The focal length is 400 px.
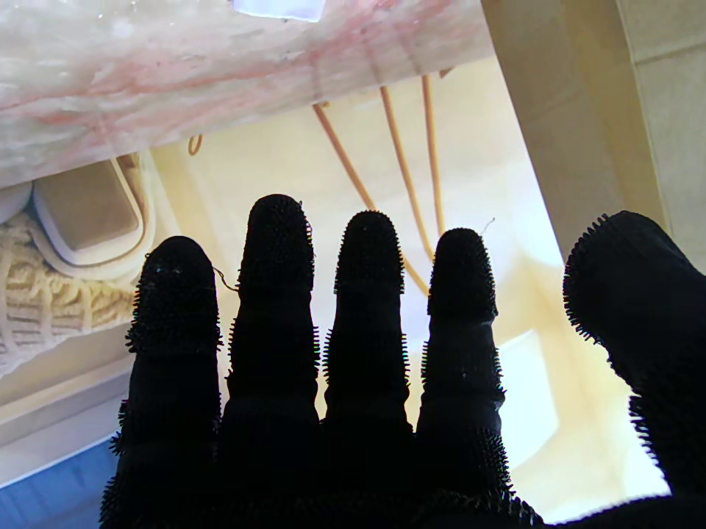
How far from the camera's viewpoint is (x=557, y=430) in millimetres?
648

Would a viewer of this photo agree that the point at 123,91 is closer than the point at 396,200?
Yes

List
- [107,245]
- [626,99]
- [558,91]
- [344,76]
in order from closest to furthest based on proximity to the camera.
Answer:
1. [626,99]
2. [558,91]
3. [344,76]
4. [107,245]

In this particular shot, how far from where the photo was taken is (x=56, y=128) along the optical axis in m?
0.33

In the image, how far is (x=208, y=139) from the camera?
0.52 metres

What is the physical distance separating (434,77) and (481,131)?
0.11 meters

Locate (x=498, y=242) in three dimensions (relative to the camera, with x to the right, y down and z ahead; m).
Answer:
(0.237, -0.035, 0.650)

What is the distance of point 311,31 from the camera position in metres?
0.30

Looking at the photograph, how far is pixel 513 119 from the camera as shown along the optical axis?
2.073ft

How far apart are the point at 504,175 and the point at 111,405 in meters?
0.62

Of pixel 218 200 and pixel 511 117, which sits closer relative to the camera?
pixel 218 200

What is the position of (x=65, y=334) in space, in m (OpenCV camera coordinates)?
(-0.326, 0.080, 0.458)

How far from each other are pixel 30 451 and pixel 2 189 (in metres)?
0.28

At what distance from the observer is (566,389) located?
658mm

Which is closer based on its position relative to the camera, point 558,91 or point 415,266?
point 558,91

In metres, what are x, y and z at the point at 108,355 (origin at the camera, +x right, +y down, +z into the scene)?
(-0.279, 0.104, 0.461)

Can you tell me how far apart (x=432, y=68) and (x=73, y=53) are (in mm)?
394

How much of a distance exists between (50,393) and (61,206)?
0.21 metres

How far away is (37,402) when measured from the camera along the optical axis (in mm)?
424

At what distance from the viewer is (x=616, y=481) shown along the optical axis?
67.6cm

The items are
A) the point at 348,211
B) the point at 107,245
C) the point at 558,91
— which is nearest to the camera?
the point at 558,91

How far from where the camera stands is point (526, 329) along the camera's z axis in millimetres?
646

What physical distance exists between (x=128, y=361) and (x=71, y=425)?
82 millimetres
